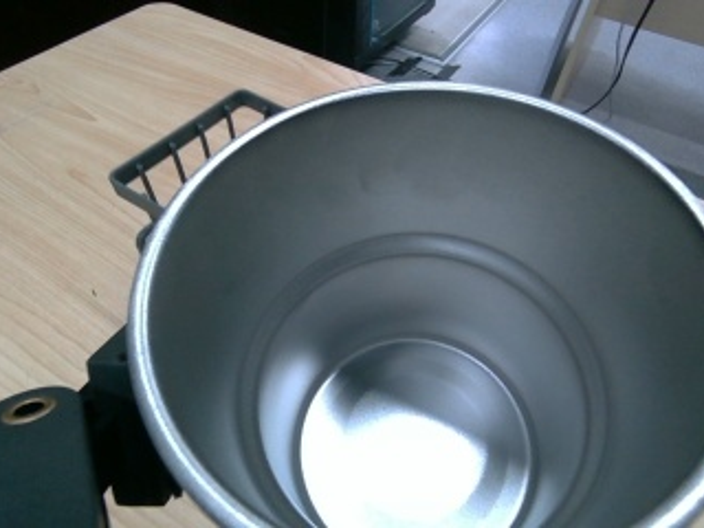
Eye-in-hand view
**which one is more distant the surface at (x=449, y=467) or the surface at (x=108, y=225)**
surface at (x=108, y=225)

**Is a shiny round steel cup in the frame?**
yes

